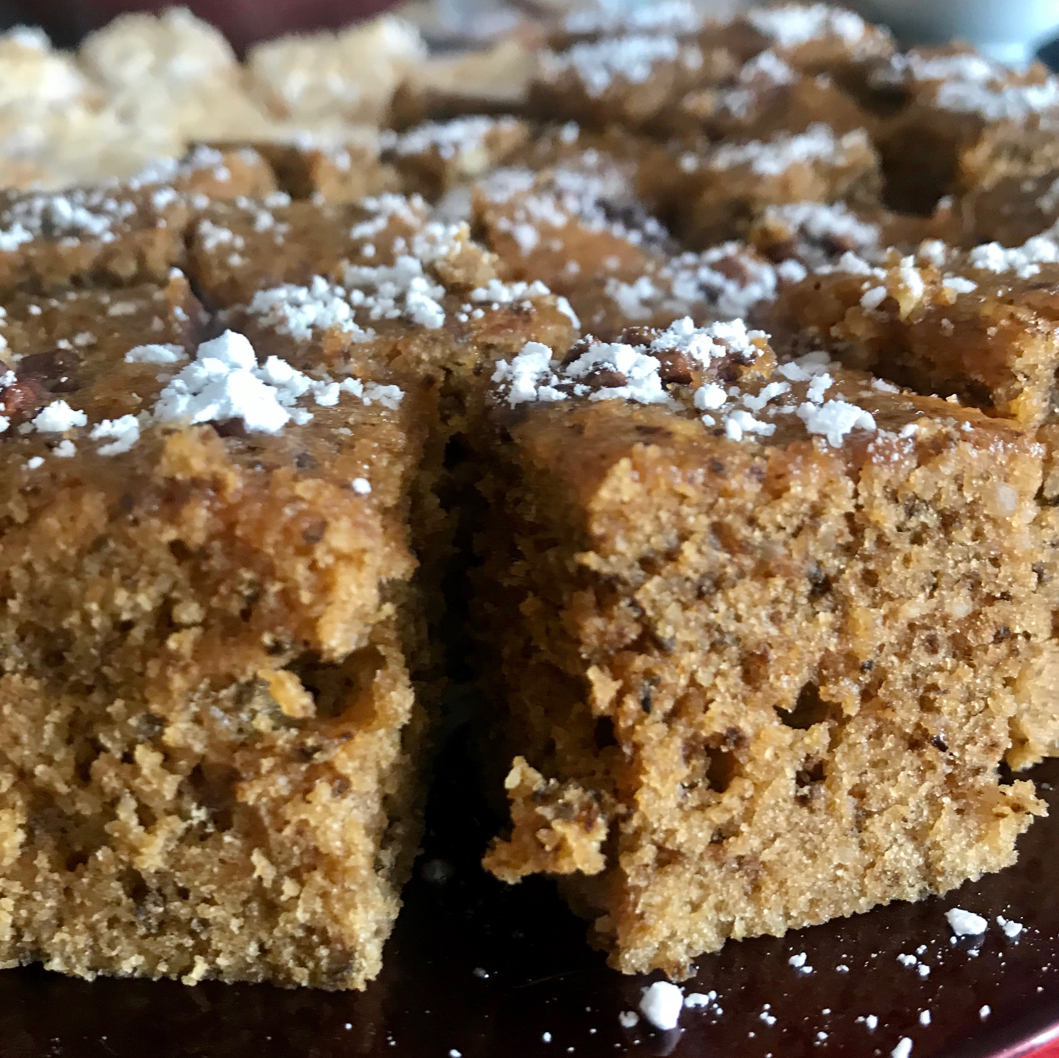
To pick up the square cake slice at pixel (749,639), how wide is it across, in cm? approximately 4.1 cm
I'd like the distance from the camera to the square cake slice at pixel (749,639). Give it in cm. approximately 11.9 cm
